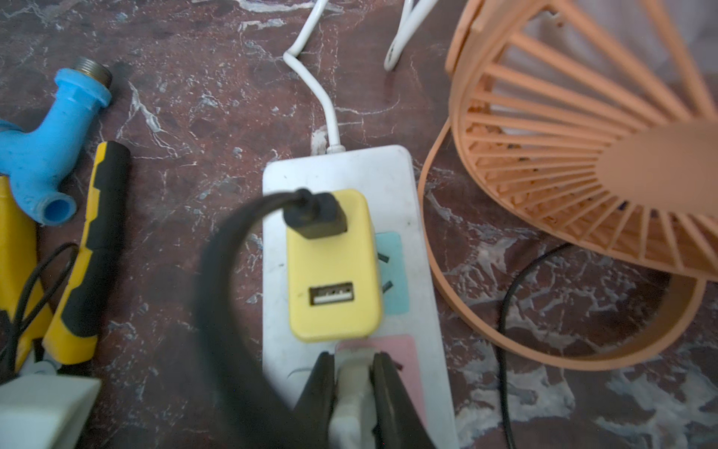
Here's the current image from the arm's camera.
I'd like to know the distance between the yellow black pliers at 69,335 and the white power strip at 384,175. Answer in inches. 7.3 inches
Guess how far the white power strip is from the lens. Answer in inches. 5.0 inches
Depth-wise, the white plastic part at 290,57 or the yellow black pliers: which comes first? the yellow black pliers
